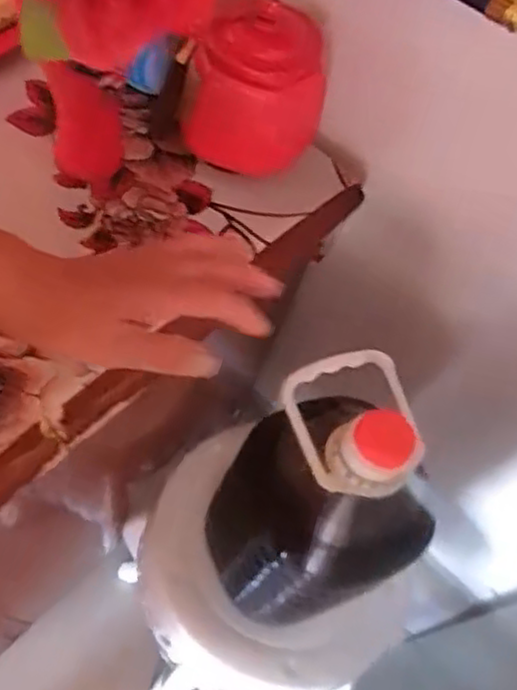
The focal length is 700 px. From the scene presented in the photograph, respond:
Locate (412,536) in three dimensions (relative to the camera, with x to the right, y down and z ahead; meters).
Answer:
(0.115, 0.150, 0.585)

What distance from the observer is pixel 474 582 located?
93.4 cm

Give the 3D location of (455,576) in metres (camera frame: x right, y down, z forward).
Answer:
(0.239, 0.291, 0.950)

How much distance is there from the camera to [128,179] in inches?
22.28

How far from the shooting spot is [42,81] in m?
0.597

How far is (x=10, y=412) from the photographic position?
1.468ft

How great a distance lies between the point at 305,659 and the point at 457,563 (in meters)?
0.304

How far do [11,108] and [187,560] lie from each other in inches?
19.20

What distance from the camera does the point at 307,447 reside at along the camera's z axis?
0.523 meters

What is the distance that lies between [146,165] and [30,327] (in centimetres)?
27.4

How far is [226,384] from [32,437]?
21.19 inches

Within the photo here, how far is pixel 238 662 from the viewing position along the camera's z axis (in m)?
0.710

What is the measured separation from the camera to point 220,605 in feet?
2.387

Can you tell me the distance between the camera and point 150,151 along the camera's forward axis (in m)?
0.588

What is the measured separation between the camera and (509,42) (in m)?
0.481

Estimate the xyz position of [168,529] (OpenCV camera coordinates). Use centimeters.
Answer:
(-10.4, 20.2, 77.0)
